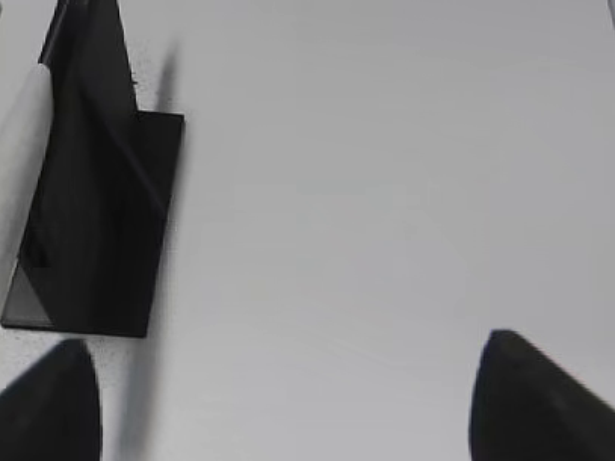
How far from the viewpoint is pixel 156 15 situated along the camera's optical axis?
0.530m

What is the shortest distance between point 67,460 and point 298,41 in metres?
0.457

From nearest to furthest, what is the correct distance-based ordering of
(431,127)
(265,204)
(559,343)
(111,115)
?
(111,115) < (559,343) < (265,204) < (431,127)

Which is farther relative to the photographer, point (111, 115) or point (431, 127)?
point (431, 127)

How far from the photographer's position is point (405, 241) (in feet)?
1.464

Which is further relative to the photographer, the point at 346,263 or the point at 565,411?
the point at 346,263

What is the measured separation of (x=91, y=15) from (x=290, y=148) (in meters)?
0.159

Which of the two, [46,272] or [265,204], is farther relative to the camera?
[265,204]

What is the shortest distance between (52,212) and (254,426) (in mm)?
152

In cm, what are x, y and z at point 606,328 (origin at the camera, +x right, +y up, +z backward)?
(17.0, -5.6, -42.6)

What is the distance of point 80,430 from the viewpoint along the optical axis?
4.18 inches

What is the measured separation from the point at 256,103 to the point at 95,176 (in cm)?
14.9

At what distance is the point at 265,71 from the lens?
0.509 metres

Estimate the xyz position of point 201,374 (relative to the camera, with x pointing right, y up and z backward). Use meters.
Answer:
(-0.057, -0.077, -0.395)

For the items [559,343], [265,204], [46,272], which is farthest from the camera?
[265,204]

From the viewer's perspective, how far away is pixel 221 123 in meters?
0.483

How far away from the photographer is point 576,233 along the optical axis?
1.501 ft

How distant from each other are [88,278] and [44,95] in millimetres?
108

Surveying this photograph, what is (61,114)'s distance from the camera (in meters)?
0.324

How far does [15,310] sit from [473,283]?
25.8 centimetres

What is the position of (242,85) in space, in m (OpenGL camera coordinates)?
(-0.044, 0.098, -0.501)

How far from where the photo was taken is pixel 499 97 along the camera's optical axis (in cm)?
51.1

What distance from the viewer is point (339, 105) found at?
0.498m
